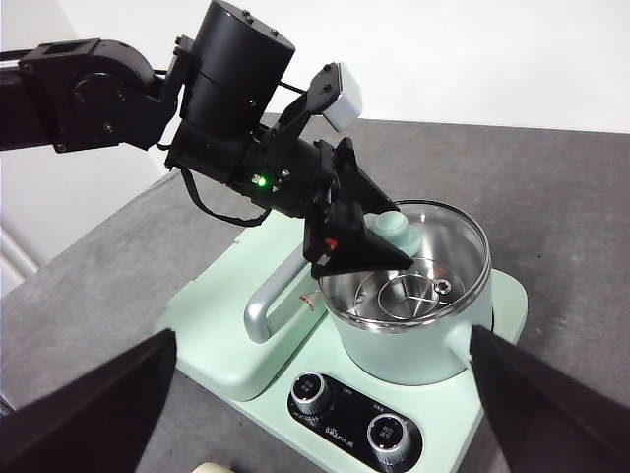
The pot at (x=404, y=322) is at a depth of 0.34 m.
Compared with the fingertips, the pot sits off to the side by 0.06 m to the right.
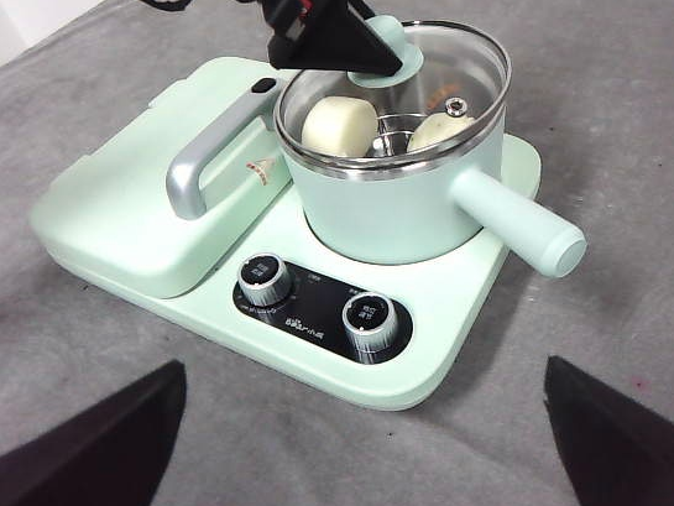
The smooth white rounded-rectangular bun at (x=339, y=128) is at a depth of 0.39 m.
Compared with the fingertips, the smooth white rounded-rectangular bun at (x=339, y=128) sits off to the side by 0.02 m to the left.
